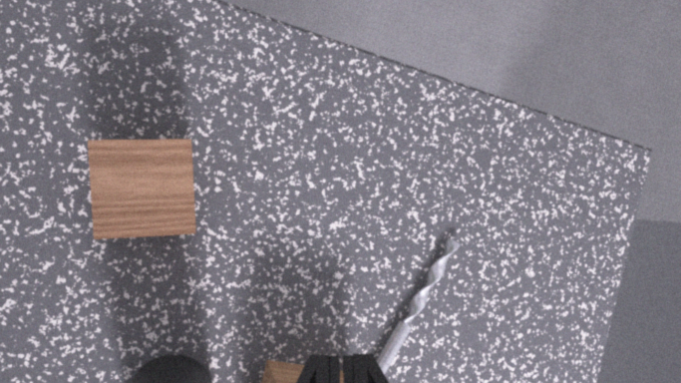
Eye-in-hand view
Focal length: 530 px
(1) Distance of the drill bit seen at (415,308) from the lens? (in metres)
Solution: 0.253 metres
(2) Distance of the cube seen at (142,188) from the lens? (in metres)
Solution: 0.189 metres
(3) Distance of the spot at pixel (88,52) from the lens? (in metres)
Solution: 0.214 metres
